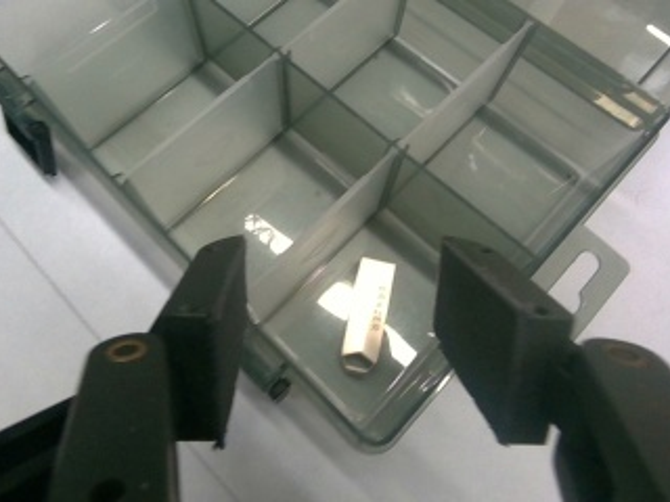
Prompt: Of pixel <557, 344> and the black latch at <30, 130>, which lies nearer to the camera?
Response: pixel <557, 344>

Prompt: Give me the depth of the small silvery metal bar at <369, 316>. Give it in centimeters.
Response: 14.9 centimeters

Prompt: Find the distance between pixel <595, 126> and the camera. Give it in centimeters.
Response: 18.2 centimeters

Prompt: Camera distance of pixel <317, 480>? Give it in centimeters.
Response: 13.9 centimeters

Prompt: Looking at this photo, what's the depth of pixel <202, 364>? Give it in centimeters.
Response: 6.9 centimeters

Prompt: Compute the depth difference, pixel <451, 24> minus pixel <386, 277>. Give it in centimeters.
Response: 4.2 centimeters

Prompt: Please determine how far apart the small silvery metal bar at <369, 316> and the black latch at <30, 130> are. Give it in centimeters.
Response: 12.8 centimeters

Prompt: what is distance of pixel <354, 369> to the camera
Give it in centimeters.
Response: 14.5 centimeters

